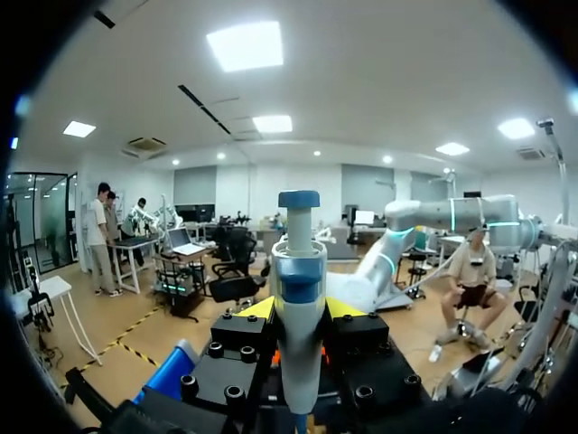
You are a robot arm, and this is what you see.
Q: Note to self: check how much farther the spot at (295, 175) is from the camera than the spot at (405, 96).
A: About 3.55 meters
Q: Figure out the depth difference between the spot at (232, 136) and the closer spot at (421, 99)
A: About 1.66 meters
Q: Which is further into the scene, the spot at (275, 146) or the spot at (410, 173)?
A: The spot at (410, 173)
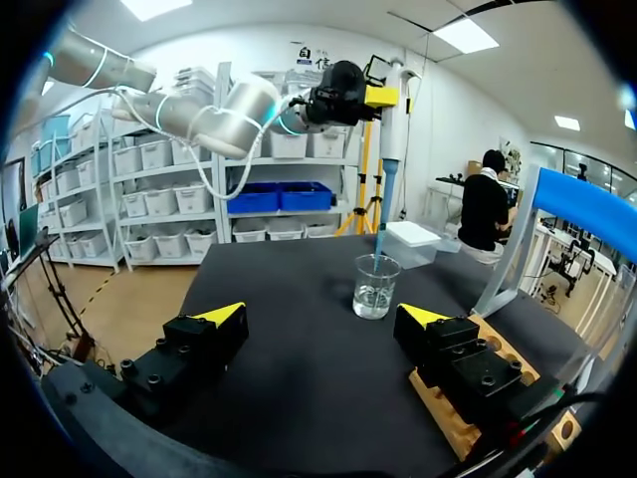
Q: Figure out the depth difference between the spot at (427, 195) and the closer spot at (325, 250)
A: About 2.02 meters
Q: Which is further into the scene, the spot at (457, 274) or the spot at (421, 206)?
A: The spot at (421, 206)
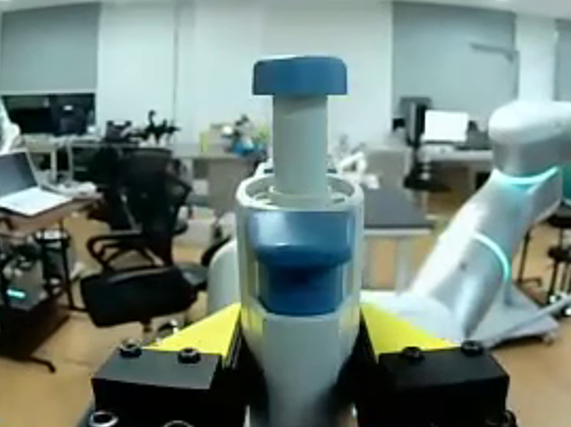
Q: Figure out the depth difference between the spot at (538, 13) and the closer spot at (567, 227)
A: About 2.42 meters
Q: Which is further into the scene, the spot at (28, 220) or the spot at (390, 248)?
A: The spot at (390, 248)
